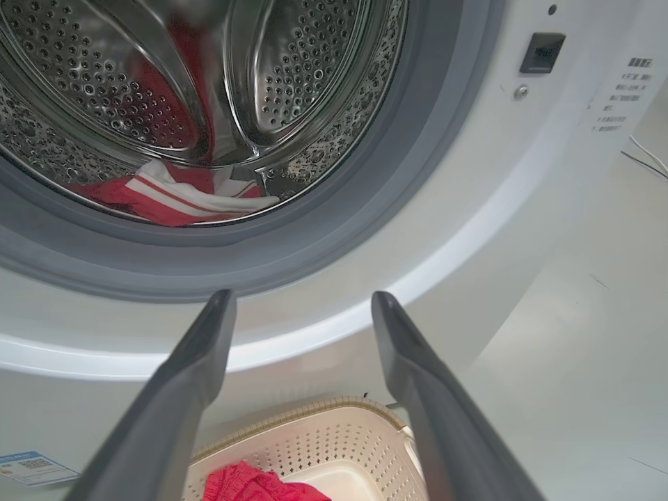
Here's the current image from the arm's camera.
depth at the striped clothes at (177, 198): 0.262m.
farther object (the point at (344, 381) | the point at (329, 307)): The point at (344, 381).
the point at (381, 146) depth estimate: 0.218m.
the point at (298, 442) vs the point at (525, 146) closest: The point at (525, 146).
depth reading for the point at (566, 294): 0.687m.
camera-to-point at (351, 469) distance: 0.399m.
